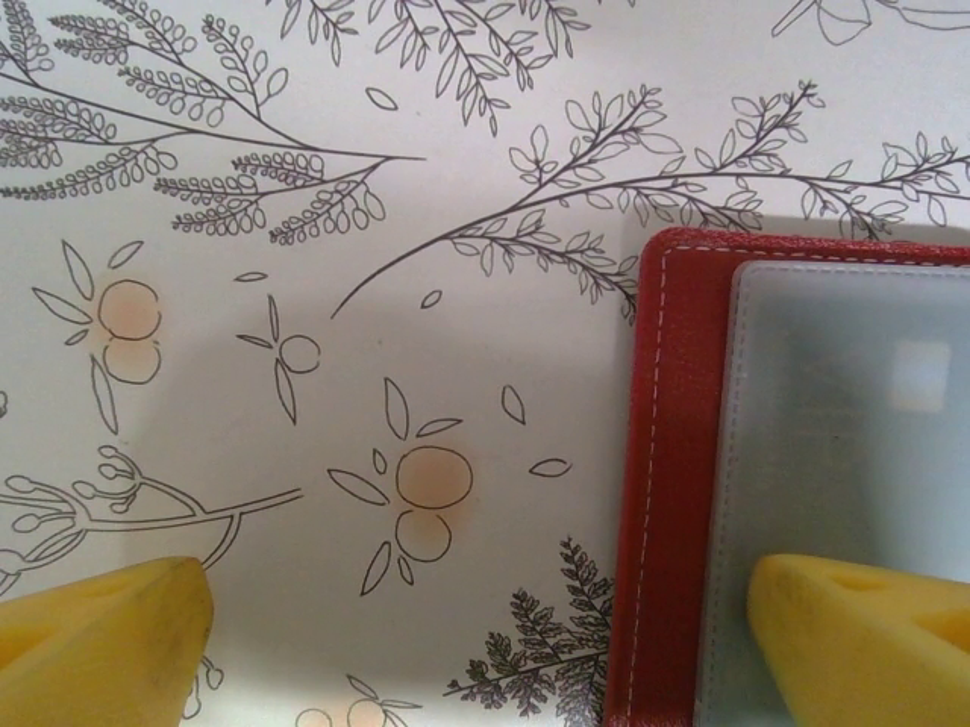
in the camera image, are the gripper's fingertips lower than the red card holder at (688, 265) yes
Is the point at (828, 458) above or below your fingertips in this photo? above
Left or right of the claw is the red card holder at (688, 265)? right
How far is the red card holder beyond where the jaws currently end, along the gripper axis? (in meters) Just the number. 0.020
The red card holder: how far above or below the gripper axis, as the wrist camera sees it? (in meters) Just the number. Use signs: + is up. 0.046
